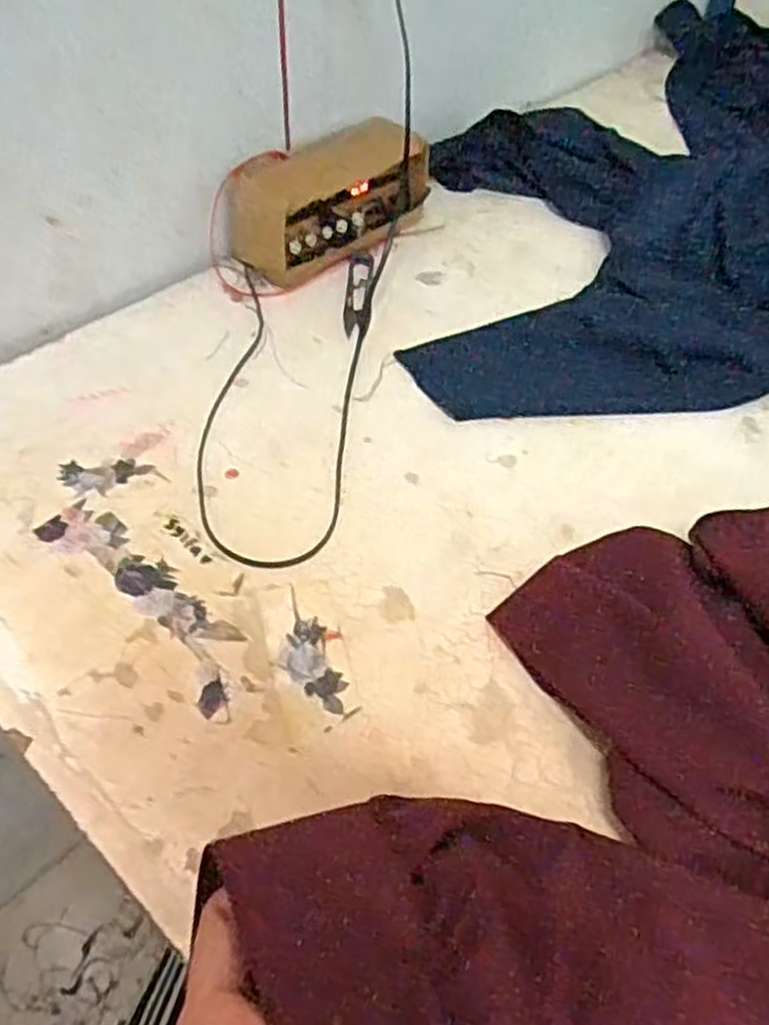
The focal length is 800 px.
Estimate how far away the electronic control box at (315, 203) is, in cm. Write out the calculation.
Edge pixels: (227, 239), (429, 170)
Real size ≈ 19.2 cm
Size in pixels = √((429 − 227)² + (239 − 170)²) = 213 px
Depth = focal length × real size / size in pixels = 800 × 19.2 / 213 = 72.1 cm
